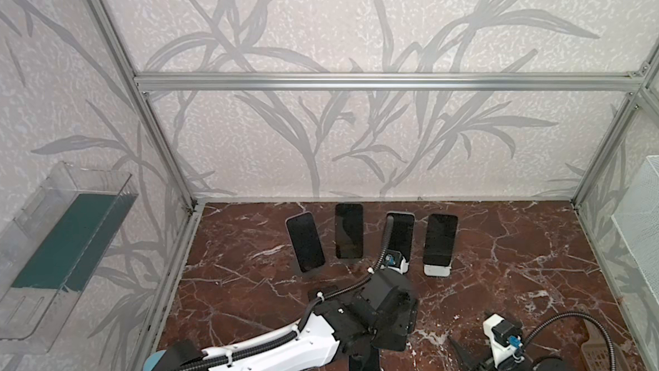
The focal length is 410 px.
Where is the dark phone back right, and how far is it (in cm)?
(437, 254), 104.7 cm
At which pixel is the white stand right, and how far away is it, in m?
(430, 270), 1.075 m
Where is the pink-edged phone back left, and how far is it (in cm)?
(302, 228), 99.1 cm
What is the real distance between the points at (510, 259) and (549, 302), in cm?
15.2
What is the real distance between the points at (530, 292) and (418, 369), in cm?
36.3
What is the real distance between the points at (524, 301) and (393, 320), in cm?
45.9
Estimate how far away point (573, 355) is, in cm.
93.9
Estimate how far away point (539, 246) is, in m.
1.16
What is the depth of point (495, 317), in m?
0.70
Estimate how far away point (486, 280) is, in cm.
106.9
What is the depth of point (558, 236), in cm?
116.7
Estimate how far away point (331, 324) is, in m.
0.58
